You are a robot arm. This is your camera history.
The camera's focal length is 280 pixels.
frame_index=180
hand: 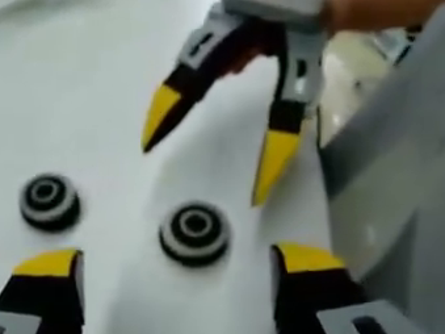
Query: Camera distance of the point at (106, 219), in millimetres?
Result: About 181 millimeters.
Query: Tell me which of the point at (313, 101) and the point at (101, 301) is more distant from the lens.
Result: The point at (313, 101).
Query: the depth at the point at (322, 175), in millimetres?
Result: About 243 millimeters.
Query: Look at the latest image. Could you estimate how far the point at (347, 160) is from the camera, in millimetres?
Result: About 248 millimeters.
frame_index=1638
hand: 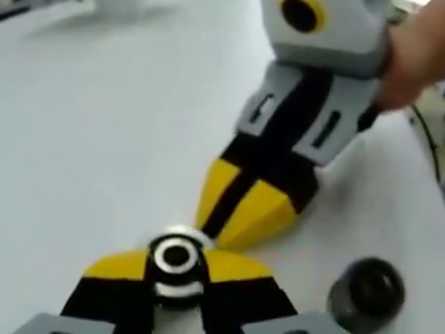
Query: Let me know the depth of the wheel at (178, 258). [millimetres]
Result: About 126 millimeters.
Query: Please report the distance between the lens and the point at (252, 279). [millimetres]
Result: About 90 millimeters.
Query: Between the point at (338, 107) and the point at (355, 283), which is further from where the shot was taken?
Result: The point at (338, 107).
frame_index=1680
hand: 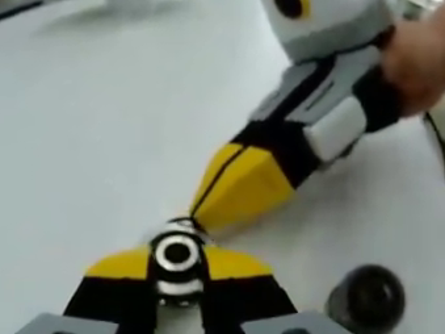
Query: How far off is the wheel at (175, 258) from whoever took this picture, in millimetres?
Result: About 122 millimeters.
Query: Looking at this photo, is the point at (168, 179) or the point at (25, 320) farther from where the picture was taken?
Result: The point at (168, 179).
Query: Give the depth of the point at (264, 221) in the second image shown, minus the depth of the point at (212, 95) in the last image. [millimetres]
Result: -144 millimeters.
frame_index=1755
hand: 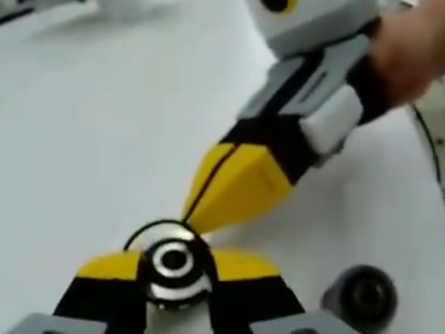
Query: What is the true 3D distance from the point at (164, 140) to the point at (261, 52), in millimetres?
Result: About 268 millimeters.
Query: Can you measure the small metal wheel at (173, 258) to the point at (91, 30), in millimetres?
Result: About 573 millimeters.
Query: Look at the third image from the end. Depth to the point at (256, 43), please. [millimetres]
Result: About 458 millimeters.
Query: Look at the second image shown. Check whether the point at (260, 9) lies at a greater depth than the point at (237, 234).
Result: Yes.
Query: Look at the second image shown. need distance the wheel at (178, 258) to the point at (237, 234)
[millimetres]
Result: About 31 millimeters.
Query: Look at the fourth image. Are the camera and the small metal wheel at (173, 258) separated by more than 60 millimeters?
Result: Yes.
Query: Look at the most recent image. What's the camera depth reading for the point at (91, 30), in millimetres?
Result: About 509 millimeters.
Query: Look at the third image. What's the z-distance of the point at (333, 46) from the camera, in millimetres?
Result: About 142 millimeters.
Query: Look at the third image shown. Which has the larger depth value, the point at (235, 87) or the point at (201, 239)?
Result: The point at (235, 87).
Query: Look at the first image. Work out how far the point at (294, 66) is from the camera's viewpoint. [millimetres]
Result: About 177 millimeters.
